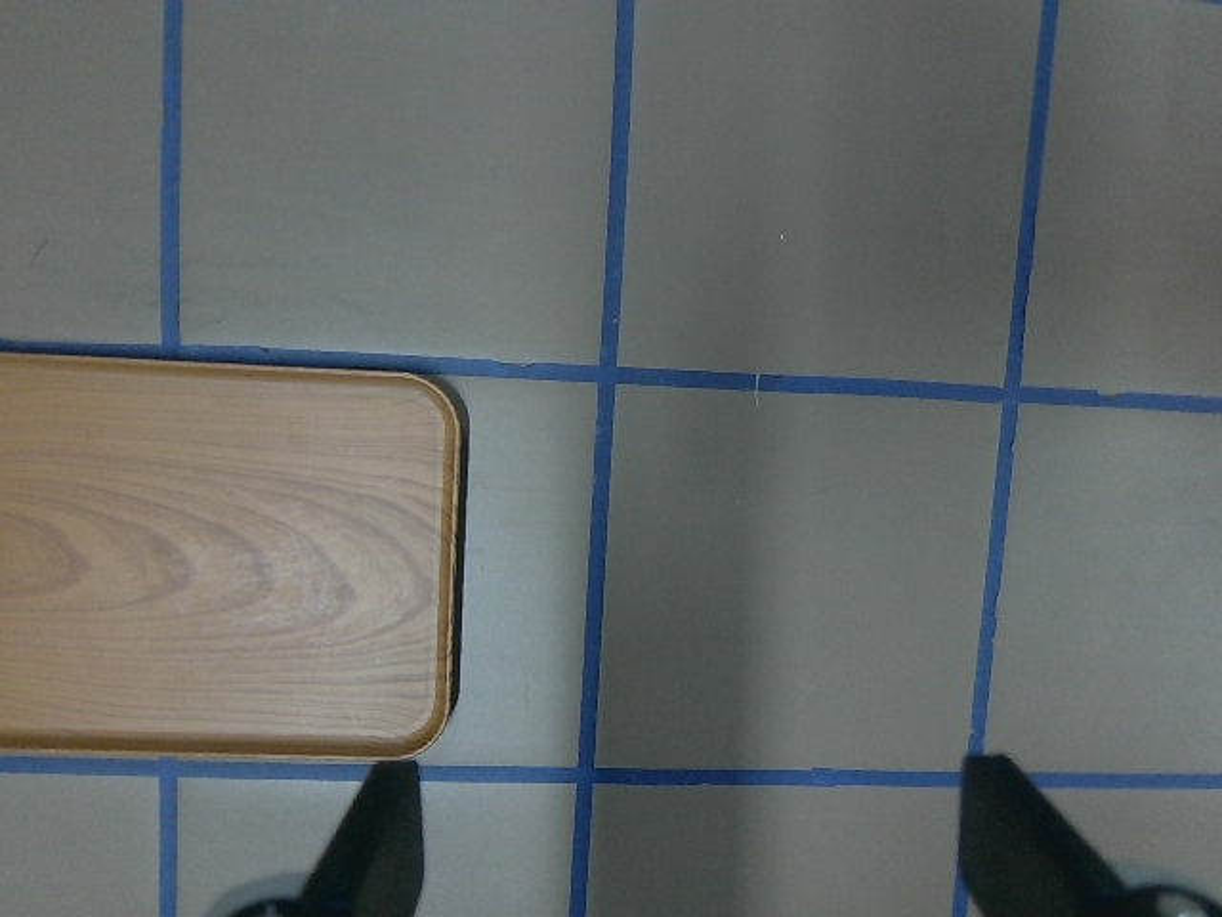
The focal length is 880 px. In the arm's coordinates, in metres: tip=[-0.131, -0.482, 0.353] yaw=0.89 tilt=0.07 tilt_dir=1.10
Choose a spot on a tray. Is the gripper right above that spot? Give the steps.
Tray: at (231, 553)
Going straight down, the gripper lands at: (594, 504)
Error right in the image ≈ -0.206 m
Error up in the image ≈ -0.022 m
Image right, in the arm's axes = (cos(yaw), sin(yaw)) = (cos(0.89), sin(0.89)) = (0.629, 0.777)
Image up, in the arm's axes = (-sin(yaw), cos(yaw)) = (-0.777, 0.629)
Move = error right × image right + error up × image up = -0.206 × (0.629, 0.777) + (-0.022) × (-0.777, 0.629) = (-0.112, -0.174) m
Goal = tip + move = (-0.131, -0.482) + (-0.112, -0.174) = (-0.243, -0.656) m
Distance to move = √((-0.112)² + (-0.174)²) = 0.207 m
Lined up (within 0.02 m)? 0.207 ≥ 0.02, so no
